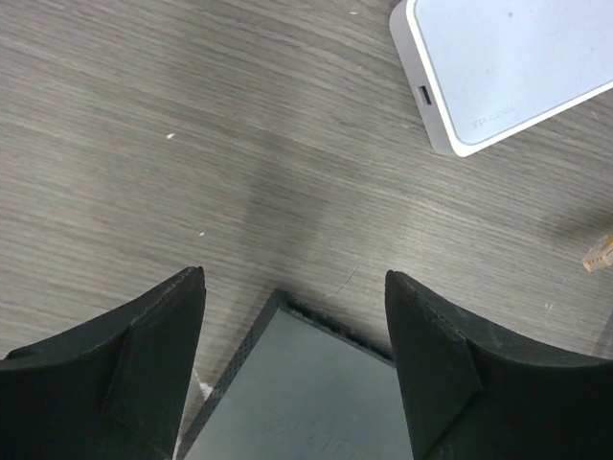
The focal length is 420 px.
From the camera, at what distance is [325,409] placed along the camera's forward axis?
0.191m

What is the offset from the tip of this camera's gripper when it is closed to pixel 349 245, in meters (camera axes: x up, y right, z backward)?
(0.011, 0.025, -0.051)

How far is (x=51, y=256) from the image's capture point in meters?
0.184

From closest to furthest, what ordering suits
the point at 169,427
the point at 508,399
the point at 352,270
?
the point at 508,399
the point at 169,427
the point at 352,270

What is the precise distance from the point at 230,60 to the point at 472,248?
145mm

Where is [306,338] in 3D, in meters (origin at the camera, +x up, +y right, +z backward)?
(-0.048, 0.000, -0.182)

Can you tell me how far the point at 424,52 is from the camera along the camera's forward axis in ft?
0.534

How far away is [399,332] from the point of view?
127 millimetres

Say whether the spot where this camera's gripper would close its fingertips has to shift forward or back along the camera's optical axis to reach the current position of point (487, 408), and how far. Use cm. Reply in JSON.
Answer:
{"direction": "back", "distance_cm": 8.0}

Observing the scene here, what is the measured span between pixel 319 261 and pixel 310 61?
0.297 feet

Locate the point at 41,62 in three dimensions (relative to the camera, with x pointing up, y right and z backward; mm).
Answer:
(68, -109, -166)

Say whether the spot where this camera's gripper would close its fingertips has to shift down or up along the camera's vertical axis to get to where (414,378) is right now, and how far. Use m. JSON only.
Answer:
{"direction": "down", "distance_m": 0.021}

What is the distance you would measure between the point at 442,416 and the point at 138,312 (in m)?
0.074

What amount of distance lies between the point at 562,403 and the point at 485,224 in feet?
0.549

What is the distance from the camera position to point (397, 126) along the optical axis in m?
0.190

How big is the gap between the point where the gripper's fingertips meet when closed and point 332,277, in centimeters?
5.7

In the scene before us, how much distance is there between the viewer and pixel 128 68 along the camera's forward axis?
0.171m

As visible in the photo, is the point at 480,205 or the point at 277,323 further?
the point at 480,205

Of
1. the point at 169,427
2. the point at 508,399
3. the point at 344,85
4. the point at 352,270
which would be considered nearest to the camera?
the point at 508,399

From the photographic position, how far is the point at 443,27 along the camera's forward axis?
16.1cm

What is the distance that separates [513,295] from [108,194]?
20.6 centimetres

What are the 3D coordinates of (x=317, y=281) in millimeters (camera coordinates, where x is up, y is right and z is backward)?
(-25, 5, -203)

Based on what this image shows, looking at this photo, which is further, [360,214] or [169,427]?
[360,214]

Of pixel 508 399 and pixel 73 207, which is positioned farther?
pixel 73 207

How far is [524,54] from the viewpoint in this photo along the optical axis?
0.548ft

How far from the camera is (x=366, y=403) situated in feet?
0.634

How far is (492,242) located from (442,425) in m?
0.139
